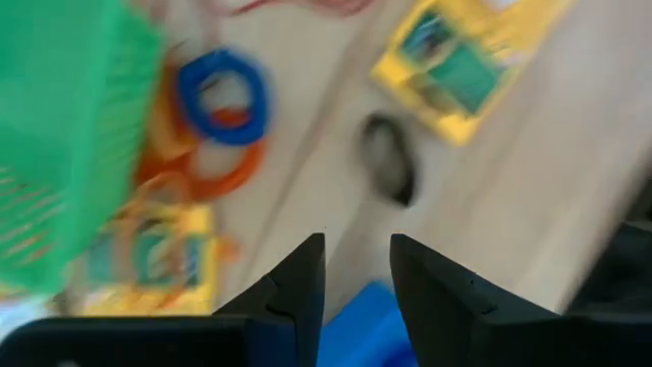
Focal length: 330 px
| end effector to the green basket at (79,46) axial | 7.2 centimetres |
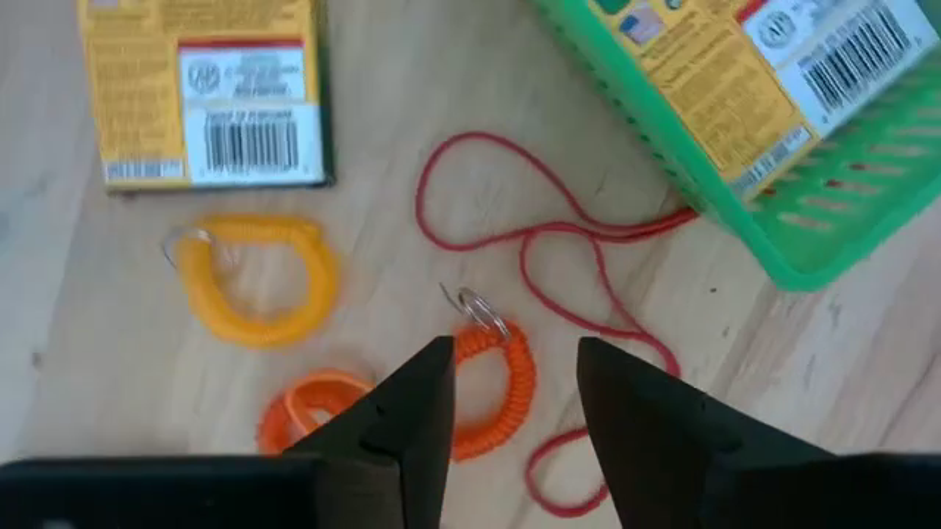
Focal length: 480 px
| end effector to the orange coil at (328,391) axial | 5.1 centimetres |
